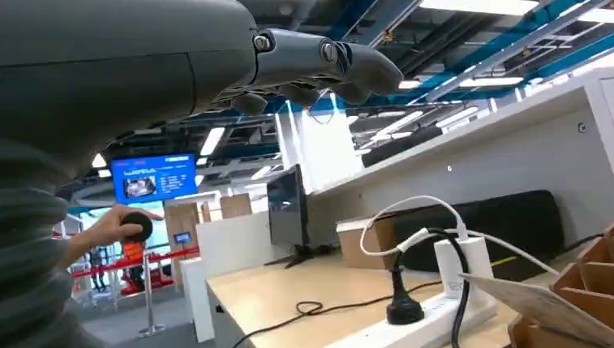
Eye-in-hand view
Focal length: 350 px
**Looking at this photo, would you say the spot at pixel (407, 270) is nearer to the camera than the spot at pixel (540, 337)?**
No.

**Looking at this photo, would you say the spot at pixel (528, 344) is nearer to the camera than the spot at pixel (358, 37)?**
Yes.

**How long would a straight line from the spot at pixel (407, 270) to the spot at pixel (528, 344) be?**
61.2cm.

